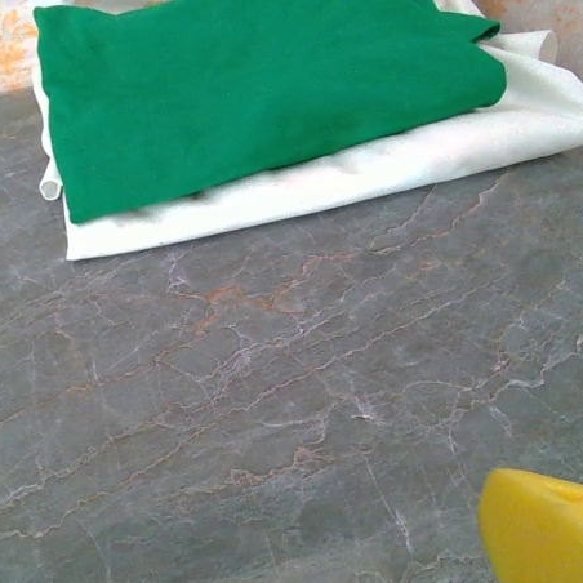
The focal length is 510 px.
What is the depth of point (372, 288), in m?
0.22
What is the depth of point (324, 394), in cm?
18.7
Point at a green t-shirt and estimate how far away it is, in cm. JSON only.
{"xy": [182, 97], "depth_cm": 28.2}
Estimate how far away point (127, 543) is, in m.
0.16
